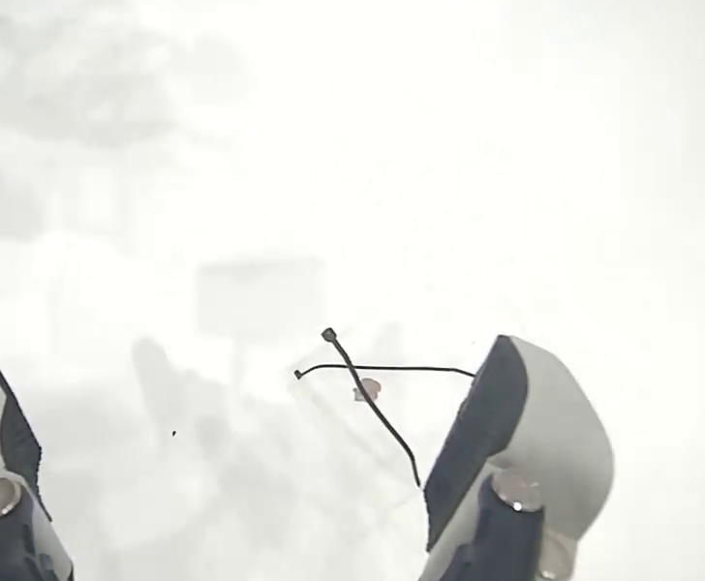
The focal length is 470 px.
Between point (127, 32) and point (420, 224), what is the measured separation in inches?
7.18

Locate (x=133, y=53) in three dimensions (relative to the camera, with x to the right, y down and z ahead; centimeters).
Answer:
(-11.2, -12.1, 23.3)

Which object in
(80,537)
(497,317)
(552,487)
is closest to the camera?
(552,487)

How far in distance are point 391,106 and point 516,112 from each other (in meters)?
0.069

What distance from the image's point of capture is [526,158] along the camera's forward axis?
271 mm

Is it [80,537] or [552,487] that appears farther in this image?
[80,537]

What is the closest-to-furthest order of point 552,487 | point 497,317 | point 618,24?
point 552,487 < point 497,317 < point 618,24

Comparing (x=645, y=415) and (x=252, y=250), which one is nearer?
(x=252, y=250)

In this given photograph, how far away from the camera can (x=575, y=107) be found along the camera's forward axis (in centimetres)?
28.2

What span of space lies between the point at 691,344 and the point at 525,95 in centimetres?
16.1

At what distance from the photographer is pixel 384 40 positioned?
0.263 m

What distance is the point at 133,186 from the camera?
0.733ft

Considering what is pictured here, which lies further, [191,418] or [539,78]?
[539,78]

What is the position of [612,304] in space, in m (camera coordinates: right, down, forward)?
(0.135, 0.010, 0.270)

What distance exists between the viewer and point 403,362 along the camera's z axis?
0.241 metres

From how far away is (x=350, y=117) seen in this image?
253mm

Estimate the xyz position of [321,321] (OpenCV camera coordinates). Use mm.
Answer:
(-15, 18, 235)

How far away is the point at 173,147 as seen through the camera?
0.757ft

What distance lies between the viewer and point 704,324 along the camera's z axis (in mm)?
281

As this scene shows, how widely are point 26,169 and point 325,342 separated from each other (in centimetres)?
17.2

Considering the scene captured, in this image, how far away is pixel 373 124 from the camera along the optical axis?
0.836 feet

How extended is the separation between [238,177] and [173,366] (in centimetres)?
10.0

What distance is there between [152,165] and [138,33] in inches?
2.86
